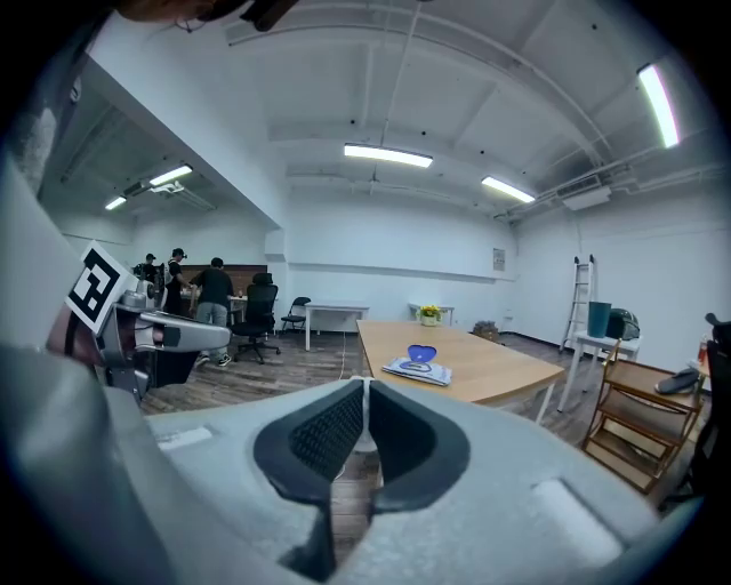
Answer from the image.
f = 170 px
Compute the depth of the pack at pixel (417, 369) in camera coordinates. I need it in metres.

0.52 meters

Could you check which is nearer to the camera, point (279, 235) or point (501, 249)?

point (279, 235)

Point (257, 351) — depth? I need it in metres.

1.99 meters

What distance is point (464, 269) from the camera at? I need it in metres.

3.58 meters

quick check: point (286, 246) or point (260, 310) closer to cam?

point (260, 310)

